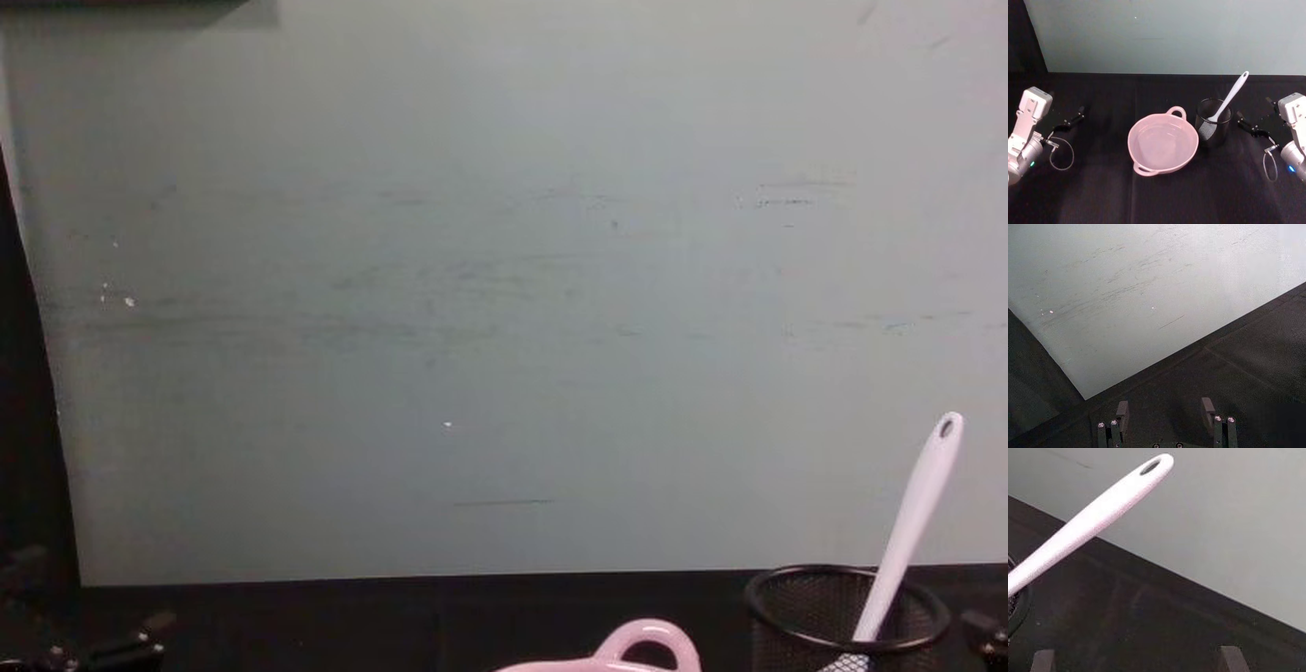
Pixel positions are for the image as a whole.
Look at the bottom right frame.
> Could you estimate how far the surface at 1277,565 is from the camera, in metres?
0.759 metres
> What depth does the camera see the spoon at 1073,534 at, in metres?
0.183 metres
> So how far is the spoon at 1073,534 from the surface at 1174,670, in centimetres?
18.9 centimetres
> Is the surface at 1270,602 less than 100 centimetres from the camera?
Yep
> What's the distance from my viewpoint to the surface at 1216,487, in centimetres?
70.9 centimetres
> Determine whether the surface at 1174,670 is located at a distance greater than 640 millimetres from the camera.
Nope
